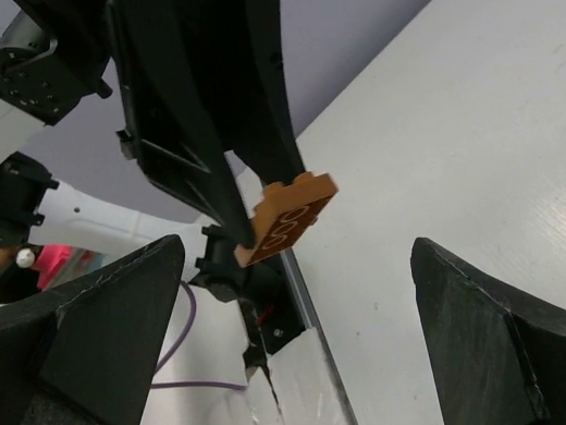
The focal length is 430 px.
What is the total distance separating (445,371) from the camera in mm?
110

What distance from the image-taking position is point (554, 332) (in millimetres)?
65

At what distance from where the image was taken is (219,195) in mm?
193

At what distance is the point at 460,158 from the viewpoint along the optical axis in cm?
51.6

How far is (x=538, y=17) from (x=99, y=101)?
0.673m

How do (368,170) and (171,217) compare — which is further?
(171,217)

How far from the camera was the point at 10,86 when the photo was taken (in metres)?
0.288

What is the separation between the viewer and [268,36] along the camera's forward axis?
0.204 m

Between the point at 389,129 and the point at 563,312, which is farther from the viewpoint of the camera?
the point at 389,129

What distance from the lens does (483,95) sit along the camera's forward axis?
0.530 meters

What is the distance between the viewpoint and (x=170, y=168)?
219mm

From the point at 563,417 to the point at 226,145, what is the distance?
0.713 ft

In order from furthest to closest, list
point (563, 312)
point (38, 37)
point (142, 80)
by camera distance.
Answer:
1. point (38, 37)
2. point (142, 80)
3. point (563, 312)

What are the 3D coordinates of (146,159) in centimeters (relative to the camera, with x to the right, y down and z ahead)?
(-7.0, -2.7, 22.2)

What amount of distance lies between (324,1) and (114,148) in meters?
0.452

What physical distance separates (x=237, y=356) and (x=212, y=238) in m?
0.214

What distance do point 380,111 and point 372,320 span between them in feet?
1.075

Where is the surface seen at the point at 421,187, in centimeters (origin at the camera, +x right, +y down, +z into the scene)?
(18.0, -3.2, 54.2)

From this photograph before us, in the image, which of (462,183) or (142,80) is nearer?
(142,80)

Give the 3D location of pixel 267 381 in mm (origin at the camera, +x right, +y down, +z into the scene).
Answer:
(-21, 233, 601)

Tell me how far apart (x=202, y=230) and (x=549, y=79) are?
0.464 meters

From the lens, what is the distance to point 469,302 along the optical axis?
0.298 ft

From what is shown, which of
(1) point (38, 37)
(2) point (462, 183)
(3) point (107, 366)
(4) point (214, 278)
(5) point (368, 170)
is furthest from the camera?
(5) point (368, 170)
